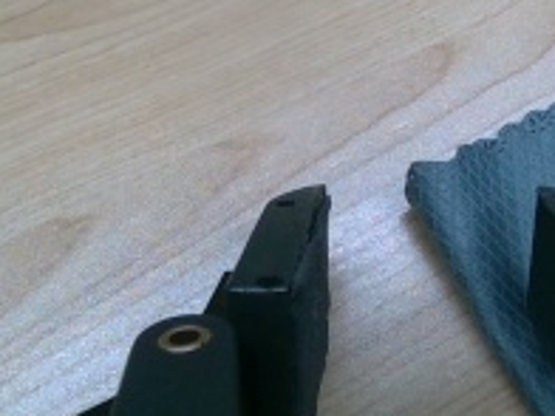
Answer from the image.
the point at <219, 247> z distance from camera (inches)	4.7
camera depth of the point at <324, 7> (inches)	5.6
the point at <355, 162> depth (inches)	4.8
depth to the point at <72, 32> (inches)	5.8
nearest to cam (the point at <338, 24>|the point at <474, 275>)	point at <474, 275>
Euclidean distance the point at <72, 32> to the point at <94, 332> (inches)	2.8
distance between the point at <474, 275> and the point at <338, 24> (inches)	2.6
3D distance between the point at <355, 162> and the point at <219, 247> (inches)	1.2
